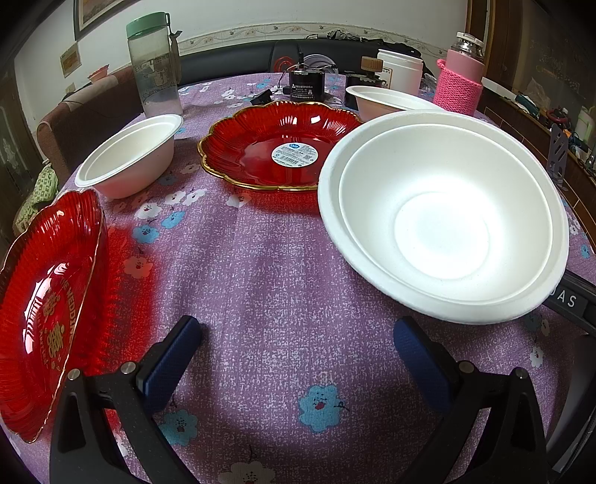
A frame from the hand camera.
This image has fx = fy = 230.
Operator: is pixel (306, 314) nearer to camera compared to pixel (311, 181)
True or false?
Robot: true
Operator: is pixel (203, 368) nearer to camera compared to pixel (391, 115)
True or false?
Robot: true
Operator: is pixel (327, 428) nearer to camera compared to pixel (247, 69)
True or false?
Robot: true
